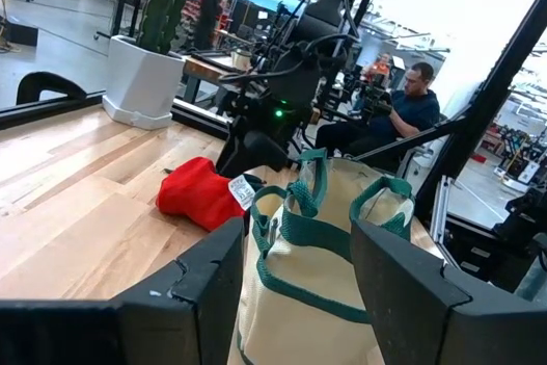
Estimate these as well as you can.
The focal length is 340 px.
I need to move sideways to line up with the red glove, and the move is 0.10 metres to the left.
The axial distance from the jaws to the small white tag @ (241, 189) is 0.27 metres.
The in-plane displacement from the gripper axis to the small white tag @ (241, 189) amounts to 0.04 metres to the left and 0.09 metres down.
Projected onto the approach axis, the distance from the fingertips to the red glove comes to 0.27 metres.
